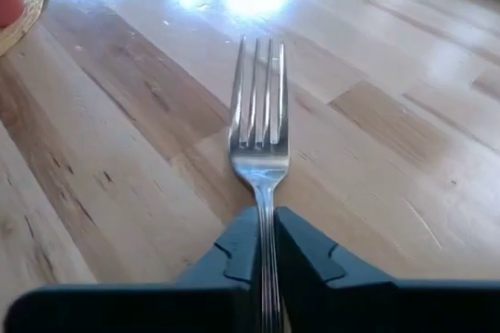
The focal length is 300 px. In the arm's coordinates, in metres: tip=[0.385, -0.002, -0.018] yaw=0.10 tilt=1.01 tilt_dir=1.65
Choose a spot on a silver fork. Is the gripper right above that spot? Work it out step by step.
Silver fork: at (259, 165)
Spot straight below the gripper: (269, 219)
Error right in the picture ≈ -0.003 m
Error up in the picture ≈ 0.022 m
Picture right, in the arm's axes = (cos(yaw), sin(yaw)) = (cos(0.10), sin(0.10)) = (0.995, 0.100)
Picture up, in the arm's axes = (-sin(yaw), cos(yaw)) = (-0.100, 0.995)
Move = error right × picture right + error up × picture up = -0.003 × (0.995, 0.100) + 0.022 × (-0.100, 0.995) = (-0.005, 0.022) m
Target = tip + move = (0.385, -0.002) + (-0.005, 0.022) = (0.380, 0.020) m
Distance to move = √((-0.005)² + 0.022²) = 0.023 m
Lined up (within 0.02 m)? 0.023 ≥ 0.02, so no
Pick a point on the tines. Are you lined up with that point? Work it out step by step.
Tines: at (259, 129)
Spot straight below the gripper: (269, 219)
Error right in the picture ≈ -0.003 m
Error up in the picture ≈ 0.043 m
Picture right, in the arm's axes = (cos(yaw), sin(yaw)) = (cos(0.10), sin(0.10)) = (0.995, 0.100)
Picture up, in the arm's axes = (-sin(yaw), cos(yaw)) = (-0.100, 0.995)
Move = error right × picture right + error up × picture up = -0.003 × (0.995, 0.100) + 0.043 × (-0.100, 0.995) = (-0.007, 0.042) m
Target = tip + move = (0.385, -0.002) + (-0.007, 0.042) = (0.378, 0.040) m
Distance to move = √((-0.007)² + 0.042²) = 0.043 m
Lined up (within 0.02 m)? 0.043 ≥ 0.02, so no
